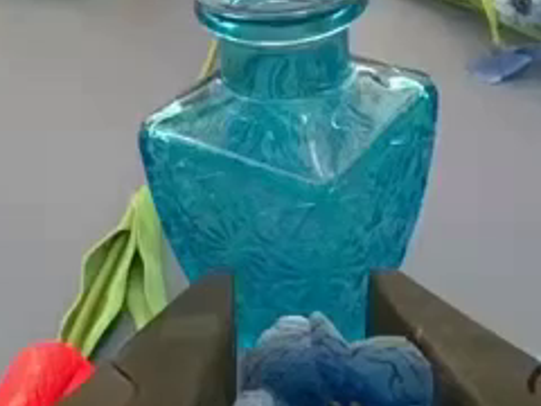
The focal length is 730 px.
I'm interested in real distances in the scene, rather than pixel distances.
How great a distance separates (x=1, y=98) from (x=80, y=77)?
4.8 centimetres

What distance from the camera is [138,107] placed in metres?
0.406

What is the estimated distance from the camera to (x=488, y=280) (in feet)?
0.910

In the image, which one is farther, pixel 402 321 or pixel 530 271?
pixel 530 271

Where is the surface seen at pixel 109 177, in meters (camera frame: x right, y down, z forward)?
(-0.079, -0.013, 0.353)

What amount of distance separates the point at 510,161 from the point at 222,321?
279 mm

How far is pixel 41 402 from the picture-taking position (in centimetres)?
21.2

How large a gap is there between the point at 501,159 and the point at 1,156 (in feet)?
0.820

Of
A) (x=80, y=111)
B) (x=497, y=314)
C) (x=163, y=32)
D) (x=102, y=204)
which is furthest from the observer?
(x=163, y=32)

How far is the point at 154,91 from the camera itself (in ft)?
1.377

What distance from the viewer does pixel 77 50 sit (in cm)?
47.2

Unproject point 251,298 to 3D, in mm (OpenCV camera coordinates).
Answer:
(-6, 29, 221)

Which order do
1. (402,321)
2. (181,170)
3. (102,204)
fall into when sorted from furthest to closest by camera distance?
1. (102,204)
2. (181,170)
3. (402,321)

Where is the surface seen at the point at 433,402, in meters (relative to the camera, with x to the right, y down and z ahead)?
(0.017, 0.021, 0.080)

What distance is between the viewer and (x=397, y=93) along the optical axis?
0.210 meters

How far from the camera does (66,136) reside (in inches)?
15.17

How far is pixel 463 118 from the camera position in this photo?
1.209 feet

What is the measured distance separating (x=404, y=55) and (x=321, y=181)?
0.868ft

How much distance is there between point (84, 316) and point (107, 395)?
0.208m

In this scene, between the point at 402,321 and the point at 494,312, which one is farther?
the point at 494,312

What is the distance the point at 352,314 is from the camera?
0.221 metres

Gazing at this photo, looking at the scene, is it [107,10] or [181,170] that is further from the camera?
[107,10]

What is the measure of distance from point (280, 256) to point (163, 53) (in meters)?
0.286
